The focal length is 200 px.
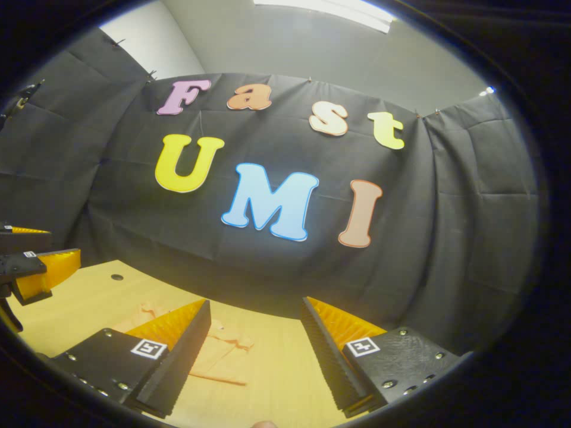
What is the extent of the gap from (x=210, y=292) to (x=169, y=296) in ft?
0.555

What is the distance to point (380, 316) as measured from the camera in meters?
0.659

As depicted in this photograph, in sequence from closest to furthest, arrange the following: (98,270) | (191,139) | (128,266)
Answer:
1. (98,270)
2. (128,266)
3. (191,139)

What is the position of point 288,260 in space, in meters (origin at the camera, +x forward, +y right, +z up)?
(0.701, 0.013, -0.196)

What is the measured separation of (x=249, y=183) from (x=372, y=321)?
87.1cm

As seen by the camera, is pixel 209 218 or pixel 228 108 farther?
pixel 228 108

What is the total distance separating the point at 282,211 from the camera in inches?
28.63

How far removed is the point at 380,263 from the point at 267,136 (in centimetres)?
79.7

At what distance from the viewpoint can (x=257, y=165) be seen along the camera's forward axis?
0.763 metres

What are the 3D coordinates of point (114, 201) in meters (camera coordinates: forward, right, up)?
(0.642, -0.812, 0.080)

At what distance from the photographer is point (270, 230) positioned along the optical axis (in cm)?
71.2

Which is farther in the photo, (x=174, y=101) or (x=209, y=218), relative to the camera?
(x=174, y=101)

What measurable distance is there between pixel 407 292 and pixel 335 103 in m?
1.133

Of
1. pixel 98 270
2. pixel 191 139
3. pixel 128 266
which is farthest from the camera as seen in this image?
pixel 191 139

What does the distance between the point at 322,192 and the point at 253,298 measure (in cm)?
54.8

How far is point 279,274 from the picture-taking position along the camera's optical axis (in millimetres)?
691

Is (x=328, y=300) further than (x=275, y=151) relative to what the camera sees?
No

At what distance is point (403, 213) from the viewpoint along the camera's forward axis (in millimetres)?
751

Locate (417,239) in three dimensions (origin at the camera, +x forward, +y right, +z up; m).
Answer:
(0.730, 0.629, -0.124)

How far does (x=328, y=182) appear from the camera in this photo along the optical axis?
0.762 metres

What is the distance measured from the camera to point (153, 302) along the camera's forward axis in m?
0.451

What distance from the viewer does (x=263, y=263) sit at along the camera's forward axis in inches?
27.19

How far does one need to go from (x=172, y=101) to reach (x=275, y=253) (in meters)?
1.125
